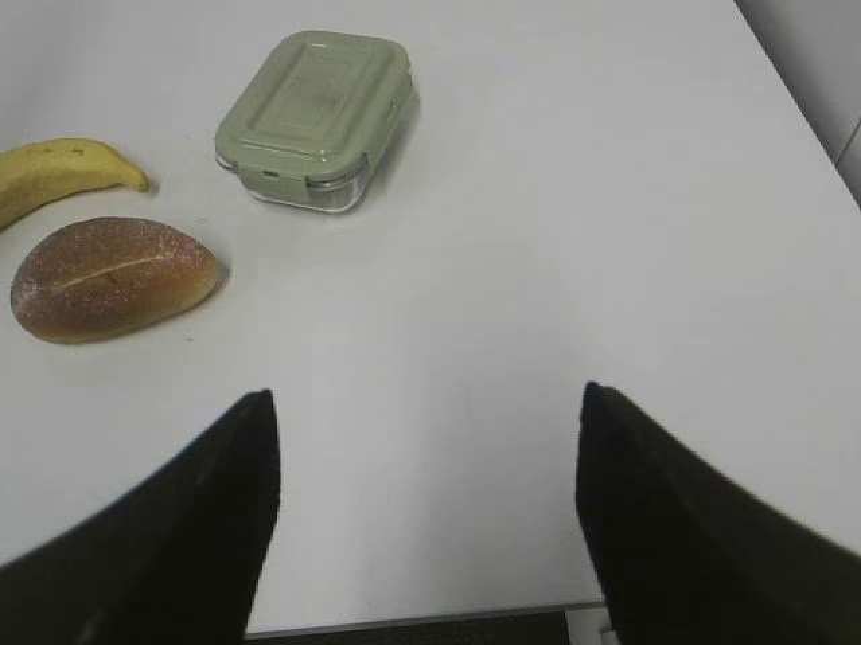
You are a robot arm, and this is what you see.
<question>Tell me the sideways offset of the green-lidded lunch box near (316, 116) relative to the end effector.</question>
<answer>Left: 6.4 centimeters</answer>
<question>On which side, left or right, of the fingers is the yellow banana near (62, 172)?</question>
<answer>Left</answer>
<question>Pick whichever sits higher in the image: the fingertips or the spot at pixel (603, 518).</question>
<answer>The fingertips</answer>
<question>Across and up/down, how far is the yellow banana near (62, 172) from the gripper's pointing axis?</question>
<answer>Left: 24.0 centimeters and down: 3.6 centimeters</answer>
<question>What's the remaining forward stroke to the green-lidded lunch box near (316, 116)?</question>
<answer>33.7 centimeters</answer>
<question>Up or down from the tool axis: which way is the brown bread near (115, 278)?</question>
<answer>Down</answer>
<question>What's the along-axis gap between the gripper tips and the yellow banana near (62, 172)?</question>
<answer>35.3 centimeters</answer>
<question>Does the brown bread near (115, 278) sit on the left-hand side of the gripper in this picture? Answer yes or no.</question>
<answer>Yes</answer>
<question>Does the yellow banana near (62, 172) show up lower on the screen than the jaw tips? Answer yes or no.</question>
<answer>No</answer>
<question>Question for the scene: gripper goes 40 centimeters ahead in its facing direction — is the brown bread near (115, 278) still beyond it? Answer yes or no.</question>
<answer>No</answer>
